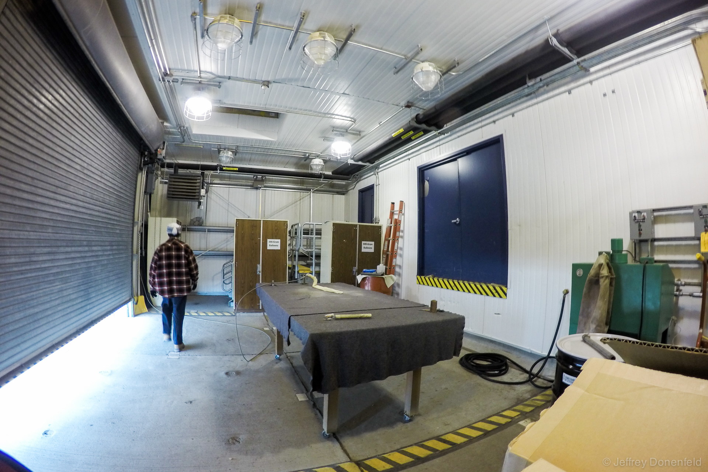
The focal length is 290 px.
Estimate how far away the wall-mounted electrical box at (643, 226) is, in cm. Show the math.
Opposite edges: (641, 210), (641, 239)
Physical size ≈ 27.3 cm
Size in the image = 239 − 210 = 29 px
Distance from the camera = focal length × physical size ÷ size in the image = 290 × 27.3 ÷ 29 = 273.0 cm
